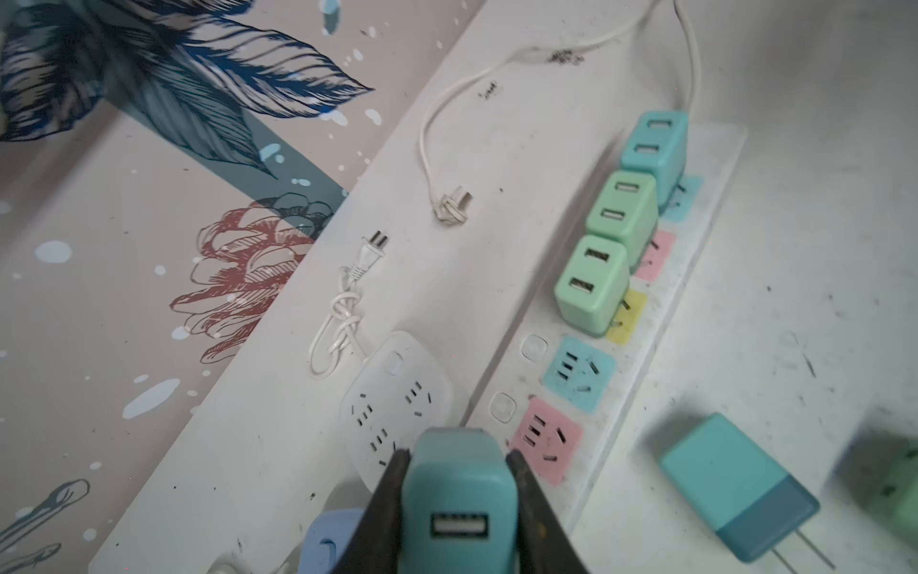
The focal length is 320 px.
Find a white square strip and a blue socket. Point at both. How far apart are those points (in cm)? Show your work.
White square strip: pixel (397, 392), depth ≈ 25.7 cm
Blue socket: pixel (579, 372), depth ≈ 19.6 cm
Difference across the image ≈ 12.6 cm
Depth difference = 25.7 − 19.6 = 6.1 cm
Straight-line distance = √(difference across the image² + depth difference²) = √(12.6² + 6.1²) = 14.0 cm
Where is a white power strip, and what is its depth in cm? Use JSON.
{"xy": [643, 316], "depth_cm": 19.2}
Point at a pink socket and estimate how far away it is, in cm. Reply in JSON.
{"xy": [546, 440], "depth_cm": 19.0}
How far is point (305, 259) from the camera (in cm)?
46.8
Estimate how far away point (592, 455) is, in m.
0.18
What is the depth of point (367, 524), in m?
0.07
